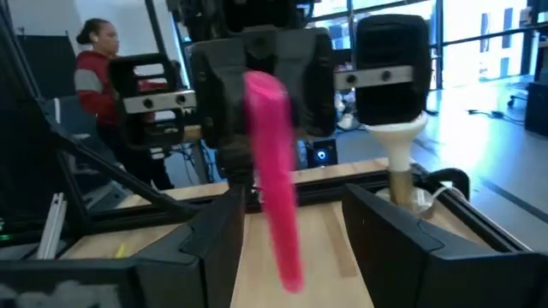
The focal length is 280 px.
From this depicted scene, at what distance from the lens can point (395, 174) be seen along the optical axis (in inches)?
18.38

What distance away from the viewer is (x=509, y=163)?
2.27m

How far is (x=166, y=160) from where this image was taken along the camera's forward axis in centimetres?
181.1

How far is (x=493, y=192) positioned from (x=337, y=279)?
2.15m

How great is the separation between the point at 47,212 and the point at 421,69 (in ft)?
2.38

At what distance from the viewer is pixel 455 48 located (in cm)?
406.3

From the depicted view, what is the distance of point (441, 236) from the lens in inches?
2.66

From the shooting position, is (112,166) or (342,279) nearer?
(342,279)

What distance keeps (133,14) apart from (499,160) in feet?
13.70

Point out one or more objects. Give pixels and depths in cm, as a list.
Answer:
- person (94, 77): 176.9 cm
- pink marker (276, 188): 8.3 cm

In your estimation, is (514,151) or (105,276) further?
(514,151)

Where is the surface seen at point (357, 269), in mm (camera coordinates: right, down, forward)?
(116, 160, 379)

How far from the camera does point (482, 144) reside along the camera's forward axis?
2717 millimetres

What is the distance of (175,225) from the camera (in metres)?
0.58

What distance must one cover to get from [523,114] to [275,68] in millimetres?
4102

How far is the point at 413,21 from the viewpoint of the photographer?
154 mm

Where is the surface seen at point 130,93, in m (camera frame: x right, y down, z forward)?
(-0.086, -0.035, 0.169)

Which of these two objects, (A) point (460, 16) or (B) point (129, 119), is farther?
(A) point (460, 16)
